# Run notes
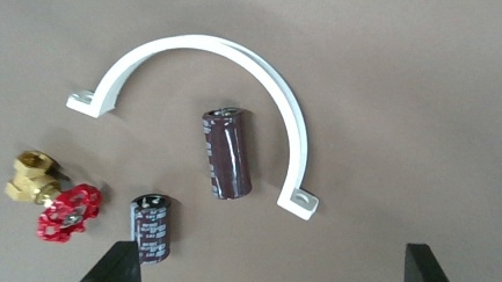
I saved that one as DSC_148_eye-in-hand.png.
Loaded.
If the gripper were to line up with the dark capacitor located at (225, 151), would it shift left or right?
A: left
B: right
A

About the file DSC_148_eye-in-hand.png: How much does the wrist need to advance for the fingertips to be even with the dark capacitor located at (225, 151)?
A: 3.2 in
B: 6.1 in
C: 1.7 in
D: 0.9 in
B

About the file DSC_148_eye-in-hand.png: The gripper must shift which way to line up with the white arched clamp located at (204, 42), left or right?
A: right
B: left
B

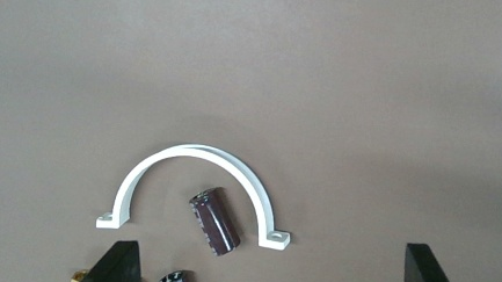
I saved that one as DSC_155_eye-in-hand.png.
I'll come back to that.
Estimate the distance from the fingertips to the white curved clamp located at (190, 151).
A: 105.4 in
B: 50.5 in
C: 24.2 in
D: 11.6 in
D

